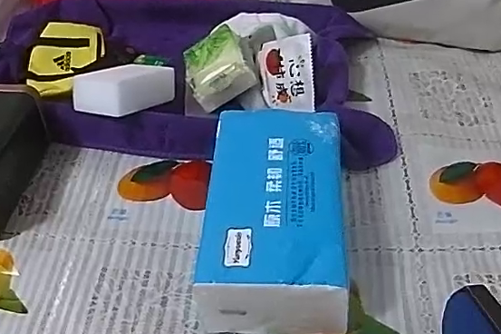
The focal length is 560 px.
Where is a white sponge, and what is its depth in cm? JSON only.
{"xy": [125, 90], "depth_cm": 43.5}
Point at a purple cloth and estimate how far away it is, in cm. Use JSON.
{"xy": [179, 135], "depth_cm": 45.1}
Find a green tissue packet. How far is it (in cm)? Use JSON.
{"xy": [220, 67], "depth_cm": 48.5}
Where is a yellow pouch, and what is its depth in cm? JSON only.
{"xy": [62, 54], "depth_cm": 54.5}
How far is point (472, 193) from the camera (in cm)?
40.1
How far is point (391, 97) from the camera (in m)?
0.502
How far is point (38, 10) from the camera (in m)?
0.610
